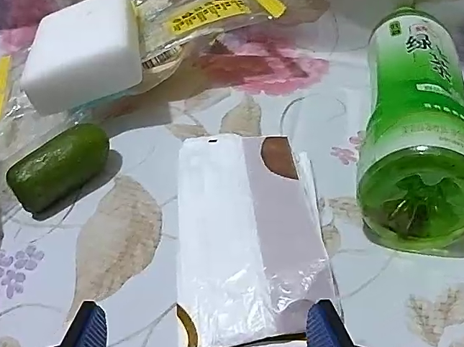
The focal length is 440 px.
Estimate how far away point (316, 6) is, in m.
0.34
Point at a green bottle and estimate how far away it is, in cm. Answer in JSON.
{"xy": [422, 136], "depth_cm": 17.2}
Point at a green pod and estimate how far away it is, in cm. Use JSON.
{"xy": [57, 167], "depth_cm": 22.8}
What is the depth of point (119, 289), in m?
0.21
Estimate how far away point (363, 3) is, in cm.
32.5
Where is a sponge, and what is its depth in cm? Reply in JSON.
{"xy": [84, 50], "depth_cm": 24.4}
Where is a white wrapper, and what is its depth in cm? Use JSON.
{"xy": [246, 241], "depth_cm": 21.7}
